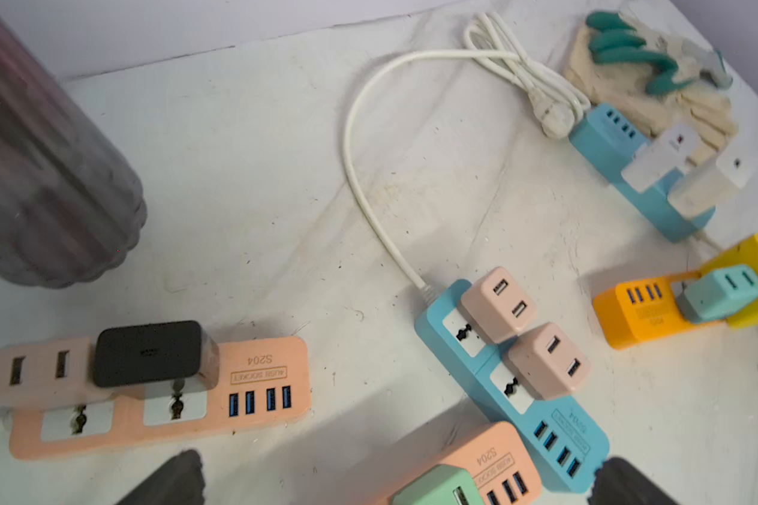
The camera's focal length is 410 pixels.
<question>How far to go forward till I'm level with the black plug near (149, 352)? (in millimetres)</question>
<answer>98 millimetres</answer>
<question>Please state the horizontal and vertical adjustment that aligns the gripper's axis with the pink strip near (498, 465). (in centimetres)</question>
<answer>Right 6.3 centimetres; down 15.2 centimetres</answer>
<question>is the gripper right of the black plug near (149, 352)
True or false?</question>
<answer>True</answer>
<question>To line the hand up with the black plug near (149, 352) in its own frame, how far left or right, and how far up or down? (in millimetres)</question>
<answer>Left 128 millimetres; down 46 millimetres</answer>
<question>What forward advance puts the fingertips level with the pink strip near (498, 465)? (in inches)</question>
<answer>4.6 inches</answer>
